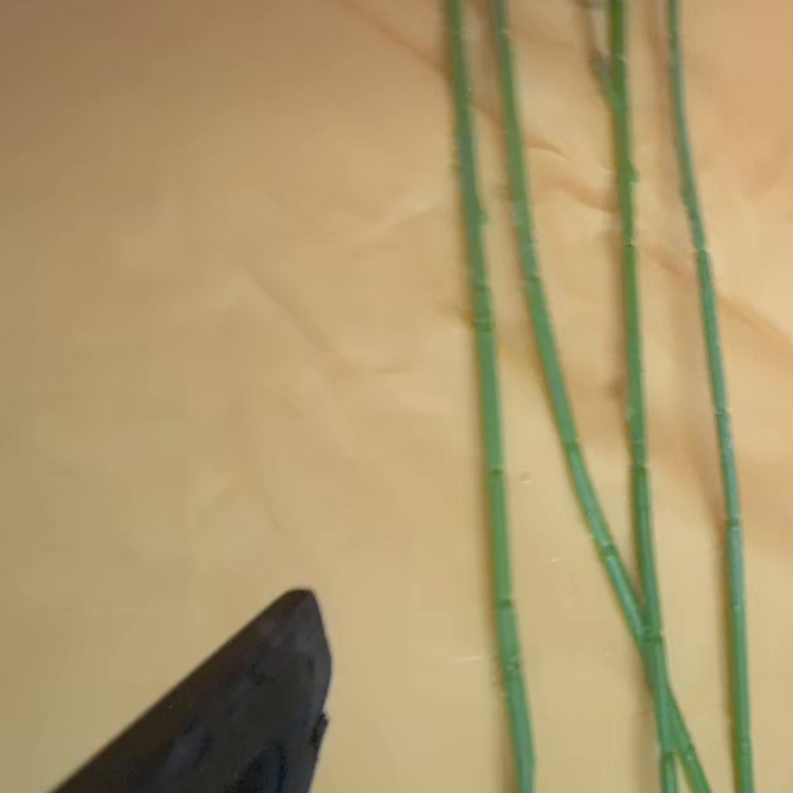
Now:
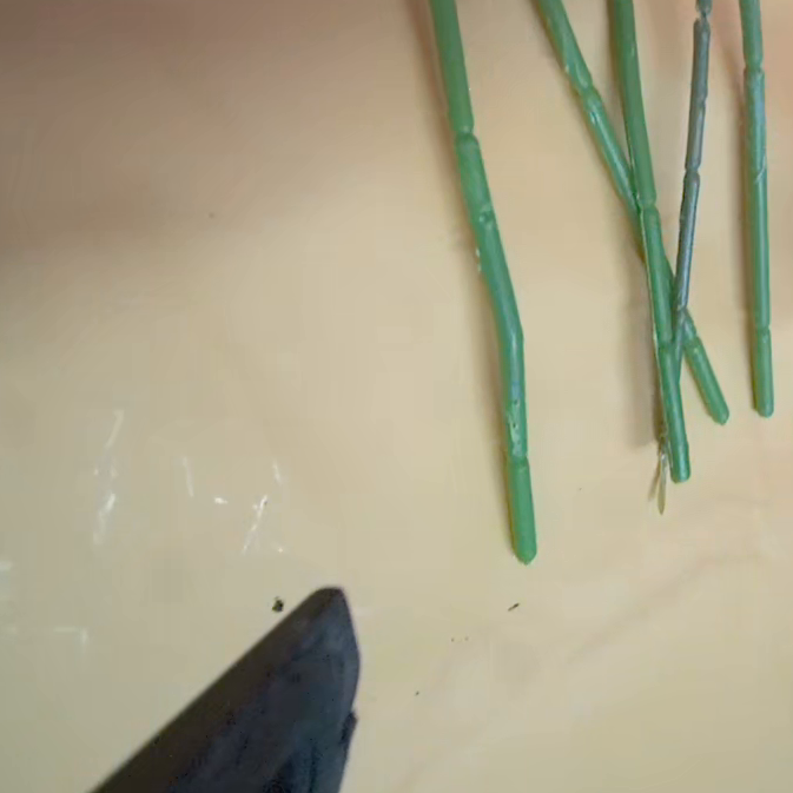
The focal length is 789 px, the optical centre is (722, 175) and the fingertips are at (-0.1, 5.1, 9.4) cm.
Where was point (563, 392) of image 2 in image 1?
out of view
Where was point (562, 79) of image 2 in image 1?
[591, 544]
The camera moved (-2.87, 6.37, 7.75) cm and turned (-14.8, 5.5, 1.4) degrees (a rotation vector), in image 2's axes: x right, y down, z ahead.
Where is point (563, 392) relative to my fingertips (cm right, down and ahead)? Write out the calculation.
Match in image 1: out of view, so can't triangulate
Estimated depth ≈ 19.9 cm
Right of the camera ≈ -4.0 cm
Down from the camera ≈ 5.1 cm
Offset = (right, down, depth) - fingertips = (-4.0, 5.1, 19.9) - (-0.1, 5.1, 9.4) = (-3.9, 0.0, 10.5) cm
Between the fingers? no
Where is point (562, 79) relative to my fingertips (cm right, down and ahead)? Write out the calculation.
Match in image 1: (591, 544)
Lens distortion: small, but non-square pixels can throw off triangulation
Estimated depth ≈ 18.6 cm
Right of the camera ≈ -3.8 cm
Down from the camera ≈ -2.1 cm
Offset = (right, down, depth) - fingertips = (-3.8, -2.1, 18.6) - (-0.1, 5.1, 9.4) = (-3.7, -7.2, 9.2) cm
Between the fingers? no
